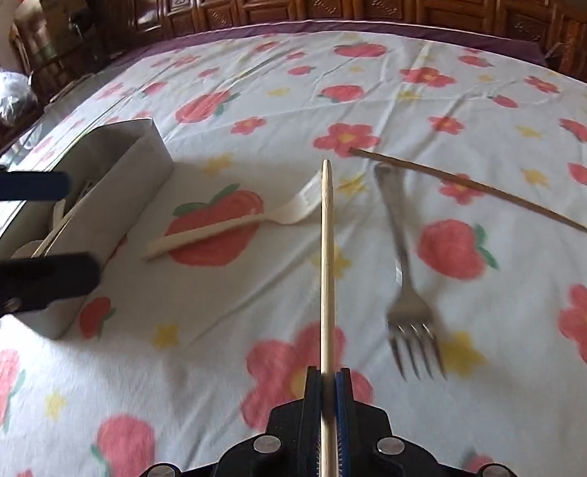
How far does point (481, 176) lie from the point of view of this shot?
Approx. 9.4 inches
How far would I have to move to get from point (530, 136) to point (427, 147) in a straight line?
Approx. 4.8 inches
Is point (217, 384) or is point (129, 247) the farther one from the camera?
Point (129, 247)
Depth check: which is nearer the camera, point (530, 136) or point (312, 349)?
Point (312, 349)
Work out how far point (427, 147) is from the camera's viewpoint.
Approx. 10.7 inches
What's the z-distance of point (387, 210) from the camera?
Approx. 9.0 inches
